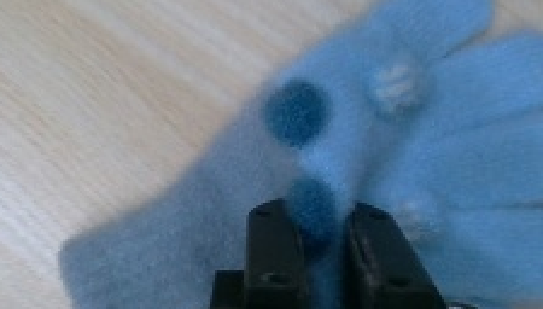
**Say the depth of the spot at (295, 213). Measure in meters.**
0.087 m

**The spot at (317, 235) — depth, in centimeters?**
8.6 cm

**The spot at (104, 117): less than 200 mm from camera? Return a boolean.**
true

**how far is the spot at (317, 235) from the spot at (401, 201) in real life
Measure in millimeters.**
16 mm

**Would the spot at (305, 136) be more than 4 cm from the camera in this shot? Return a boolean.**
true

